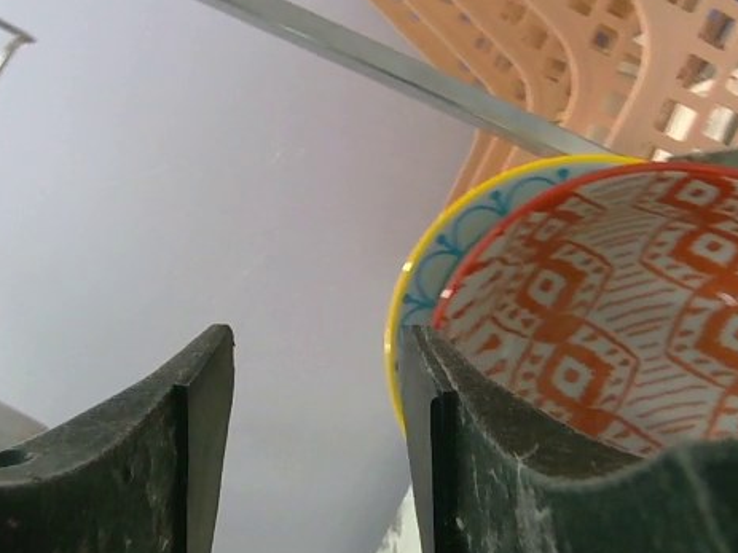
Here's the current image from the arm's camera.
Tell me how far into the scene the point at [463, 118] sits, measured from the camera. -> The point at [463, 118] sits about 25 centimetres away.
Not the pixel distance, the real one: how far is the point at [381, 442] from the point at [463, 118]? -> About 46 centimetres.
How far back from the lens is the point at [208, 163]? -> It's 61 centimetres away.
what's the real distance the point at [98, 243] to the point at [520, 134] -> Around 49 centimetres.
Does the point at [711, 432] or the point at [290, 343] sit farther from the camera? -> The point at [290, 343] is the farther one.
